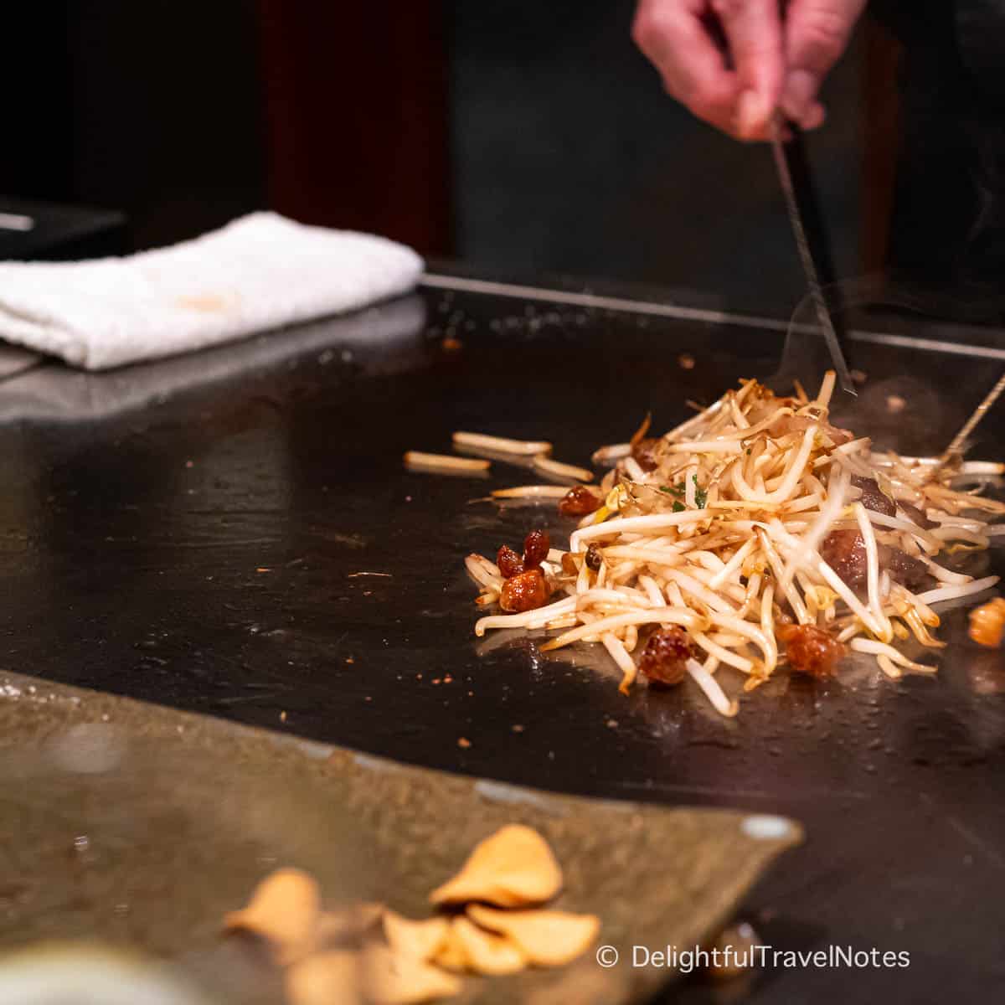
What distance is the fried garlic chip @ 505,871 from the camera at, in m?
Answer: 0.486 metres.
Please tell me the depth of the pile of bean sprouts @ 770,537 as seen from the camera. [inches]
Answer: 24.7 inches.
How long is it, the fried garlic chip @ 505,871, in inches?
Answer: 1.1 inches.
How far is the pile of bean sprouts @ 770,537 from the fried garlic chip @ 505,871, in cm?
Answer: 16.9 centimetres.
